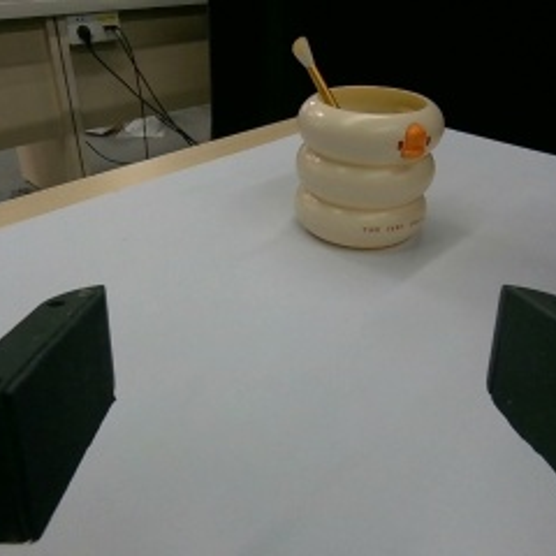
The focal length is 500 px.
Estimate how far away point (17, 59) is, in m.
1.454
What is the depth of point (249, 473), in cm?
21.8
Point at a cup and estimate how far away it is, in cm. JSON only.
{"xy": [369, 167], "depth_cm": 34.2}
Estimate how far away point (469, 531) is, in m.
0.198
